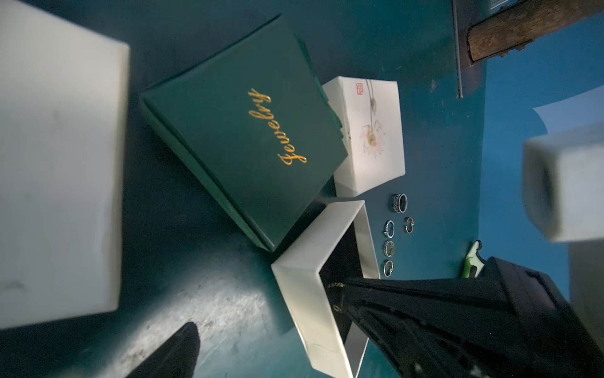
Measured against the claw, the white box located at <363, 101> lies right.
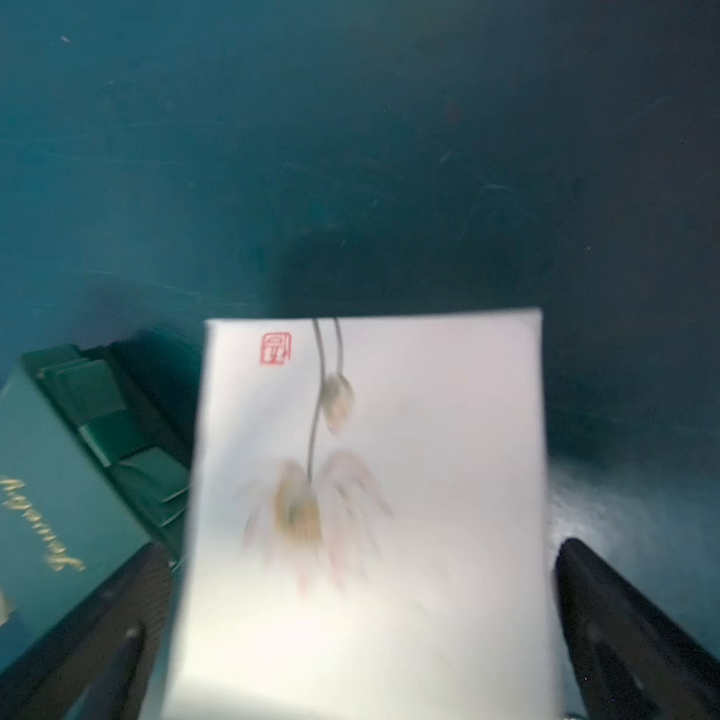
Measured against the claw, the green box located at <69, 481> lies left.
